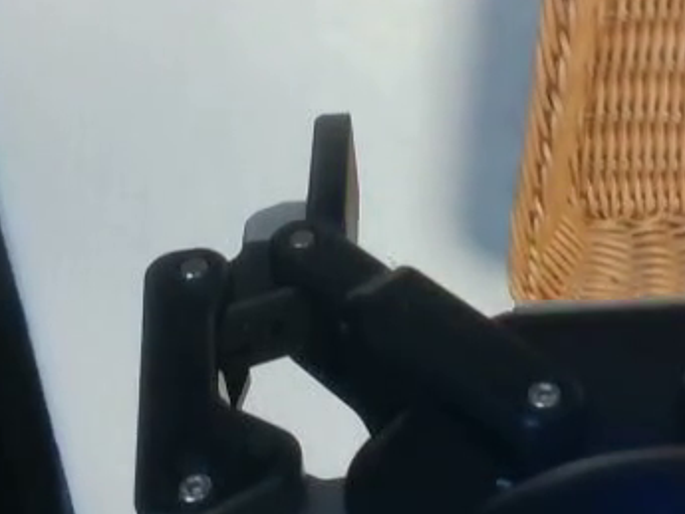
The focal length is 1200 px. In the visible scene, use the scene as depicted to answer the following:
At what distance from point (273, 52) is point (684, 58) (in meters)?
0.172

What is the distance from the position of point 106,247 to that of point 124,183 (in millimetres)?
39

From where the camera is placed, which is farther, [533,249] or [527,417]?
[533,249]

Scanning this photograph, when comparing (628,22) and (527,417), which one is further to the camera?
(628,22)

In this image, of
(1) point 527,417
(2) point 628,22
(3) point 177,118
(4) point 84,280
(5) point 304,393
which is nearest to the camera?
(1) point 527,417

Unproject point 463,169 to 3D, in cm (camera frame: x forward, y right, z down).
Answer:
(54.8, 5.5, -4.0)

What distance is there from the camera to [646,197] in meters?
0.542

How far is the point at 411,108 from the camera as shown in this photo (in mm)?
529

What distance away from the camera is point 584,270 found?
21.08 inches

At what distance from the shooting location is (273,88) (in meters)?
0.525

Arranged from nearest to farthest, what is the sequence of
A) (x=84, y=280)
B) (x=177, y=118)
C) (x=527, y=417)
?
(x=527, y=417), (x=177, y=118), (x=84, y=280)

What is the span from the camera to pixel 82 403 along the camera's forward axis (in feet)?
2.118

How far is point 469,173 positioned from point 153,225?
149mm

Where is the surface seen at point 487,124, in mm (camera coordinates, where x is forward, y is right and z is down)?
(533, 64, -59)

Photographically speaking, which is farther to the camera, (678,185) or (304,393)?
(304,393)

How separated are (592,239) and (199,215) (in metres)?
0.182

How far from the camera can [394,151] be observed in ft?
1.781

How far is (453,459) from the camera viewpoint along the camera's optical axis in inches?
5.42

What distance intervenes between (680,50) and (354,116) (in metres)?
0.141

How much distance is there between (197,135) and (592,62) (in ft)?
0.574

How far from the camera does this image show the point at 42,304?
23.78 inches

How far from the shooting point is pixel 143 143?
1.786ft

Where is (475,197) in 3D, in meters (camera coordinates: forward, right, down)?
(0.557, 0.062, -0.028)
